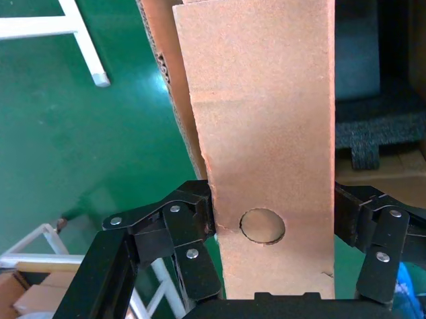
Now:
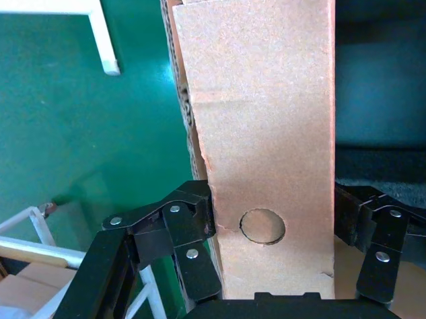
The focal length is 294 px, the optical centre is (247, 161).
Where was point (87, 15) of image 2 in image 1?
[72, 34]
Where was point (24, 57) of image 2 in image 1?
[18, 82]
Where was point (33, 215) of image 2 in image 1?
[46, 231]
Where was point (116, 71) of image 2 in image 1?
[106, 82]
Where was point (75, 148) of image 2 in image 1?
[77, 162]
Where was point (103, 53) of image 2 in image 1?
[92, 67]
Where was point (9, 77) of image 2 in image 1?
[6, 103]
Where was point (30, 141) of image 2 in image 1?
[34, 162]
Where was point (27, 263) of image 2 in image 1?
[48, 273]
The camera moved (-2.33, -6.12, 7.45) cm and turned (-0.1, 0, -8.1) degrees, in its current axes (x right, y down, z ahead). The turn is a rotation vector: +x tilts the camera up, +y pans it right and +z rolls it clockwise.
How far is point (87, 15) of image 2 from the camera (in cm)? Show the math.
Match in image 1: (72, 34)
Lens distortion: small
Without the rotation = (72, 34) rotated by (0.1, 0, 8.1) degrees = (92, 10)
Parallax in x = 92 - 87 = 5 px, too small to triangulate
Depth ≈ 109.2 cm
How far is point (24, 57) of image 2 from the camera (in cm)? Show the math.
Match in image 1: (18, 82)
Lens distortion: small
Without the rotation = (18, 82) rotated by (0.1, 0, 8.1) degrees = (31, 50)
Parallax in x = 31 - 24 = 7 px, too small to triangulate
Depth ≈ 128.0 cm
